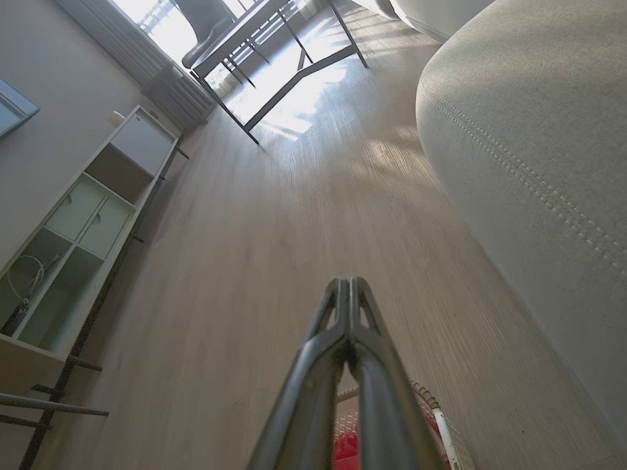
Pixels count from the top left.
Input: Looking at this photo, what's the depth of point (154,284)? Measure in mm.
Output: 1647mm
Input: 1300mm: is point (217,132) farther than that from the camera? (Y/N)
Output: Y
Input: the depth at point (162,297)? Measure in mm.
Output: 1491mm
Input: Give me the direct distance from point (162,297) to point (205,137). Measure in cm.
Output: 196.1cm
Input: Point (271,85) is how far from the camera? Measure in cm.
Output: 261.0cm
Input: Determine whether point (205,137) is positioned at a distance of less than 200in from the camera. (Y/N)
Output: Y
